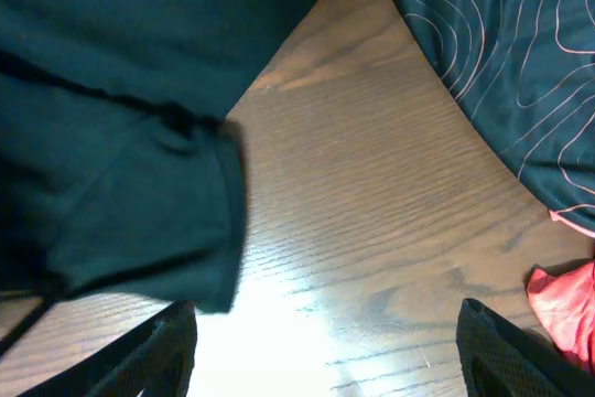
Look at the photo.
Along its own axes, the gripper should go toward the dark cloth at column 556, row 70 by 177 mm to the right and 47 mm up.
In the gripper's forward direction, the gap from the tips to the dark cloth at column 556, row 70 measures 219 mm.
